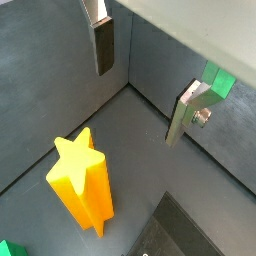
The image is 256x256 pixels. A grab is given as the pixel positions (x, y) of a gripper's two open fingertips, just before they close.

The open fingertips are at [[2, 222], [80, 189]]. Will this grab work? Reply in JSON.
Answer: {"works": false, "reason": "finger_hits_object"}

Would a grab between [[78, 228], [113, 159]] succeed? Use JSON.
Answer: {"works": true}

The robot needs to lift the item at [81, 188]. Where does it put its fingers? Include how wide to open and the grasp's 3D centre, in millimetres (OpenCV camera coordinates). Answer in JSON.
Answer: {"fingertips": [[46, 201], [111, 156]], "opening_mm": 75, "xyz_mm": [-48, 40, 169]}

